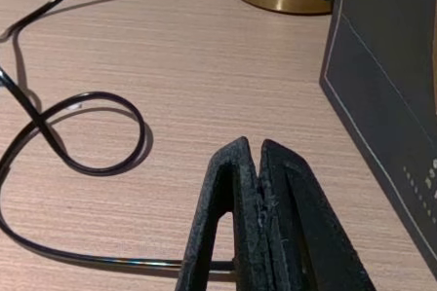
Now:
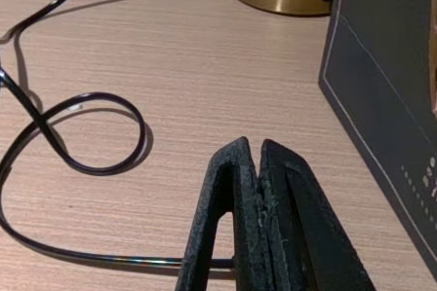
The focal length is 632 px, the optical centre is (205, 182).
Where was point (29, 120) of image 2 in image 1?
[28, 119]
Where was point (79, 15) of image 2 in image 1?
[78, 13]
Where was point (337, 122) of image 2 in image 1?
[339, 122]
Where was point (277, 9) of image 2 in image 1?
[278, 7]
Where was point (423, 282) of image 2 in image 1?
[425, 284]
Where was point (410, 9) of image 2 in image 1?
[412, 8]
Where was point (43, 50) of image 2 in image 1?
[42, 48]
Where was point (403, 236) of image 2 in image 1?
[405, 237]
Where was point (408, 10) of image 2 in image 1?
[410, 9]
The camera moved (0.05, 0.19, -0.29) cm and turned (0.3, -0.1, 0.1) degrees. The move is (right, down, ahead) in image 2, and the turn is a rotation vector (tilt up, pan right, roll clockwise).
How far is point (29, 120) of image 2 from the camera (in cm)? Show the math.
In image 1: (28, 119)
Lens distortion: small
With the camera's turn undone = (28, 119) rotated by (-0.3, 0.1, -0.1) degrees = (29, 123)
Disparity in y = 123 - 120 = 3 px, too small to triangulate
Estimated depth ~ 38.9 cm
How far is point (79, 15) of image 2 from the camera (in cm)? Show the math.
In image 1: (78, 13)
Lens distortion: small
With the camera's turn undone = (78, 13) rotated by (-0.3, 0.1, -0.1) degrees = (79, 17)
Disparity in y = 17 - 15 = 2 px, too small to triangulate
Estimated depth ~ 48.6 cm
